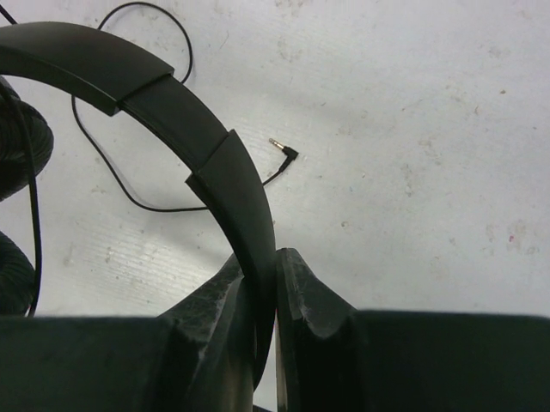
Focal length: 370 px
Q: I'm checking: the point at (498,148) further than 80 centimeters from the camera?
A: no
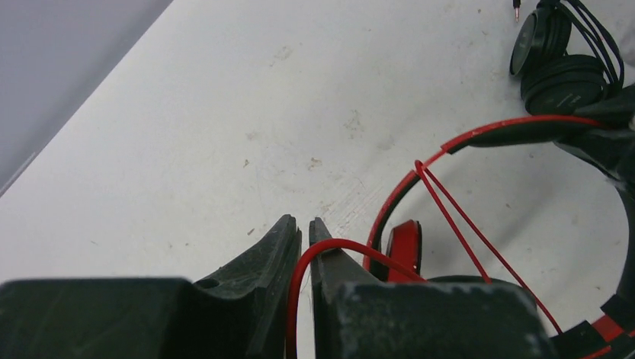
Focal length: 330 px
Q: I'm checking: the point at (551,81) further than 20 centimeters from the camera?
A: yes
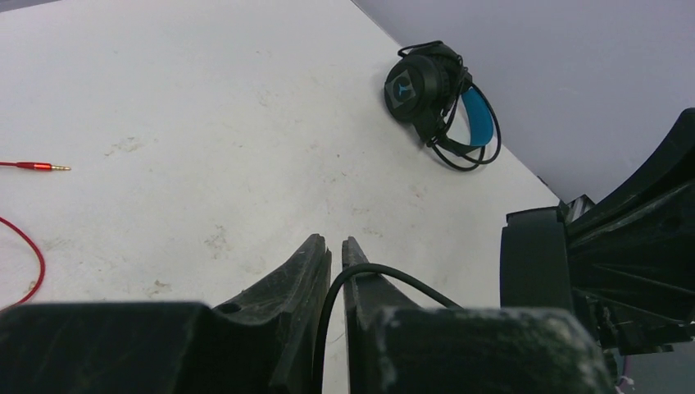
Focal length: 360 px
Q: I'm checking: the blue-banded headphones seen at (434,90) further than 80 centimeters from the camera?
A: no
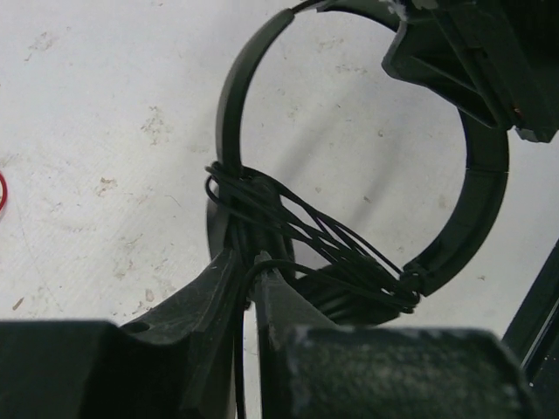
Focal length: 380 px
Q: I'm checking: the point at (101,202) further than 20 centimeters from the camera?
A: yes
